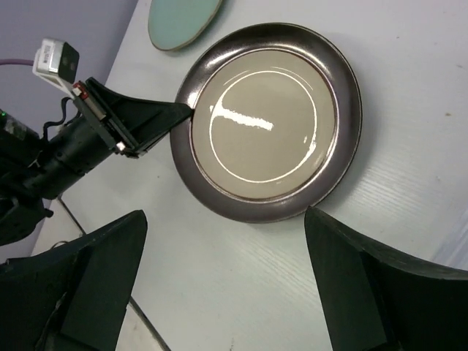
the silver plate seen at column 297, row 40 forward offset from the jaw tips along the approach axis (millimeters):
234
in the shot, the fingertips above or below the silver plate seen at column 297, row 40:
below
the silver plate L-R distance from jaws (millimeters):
right by 75
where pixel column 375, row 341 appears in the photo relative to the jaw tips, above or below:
below
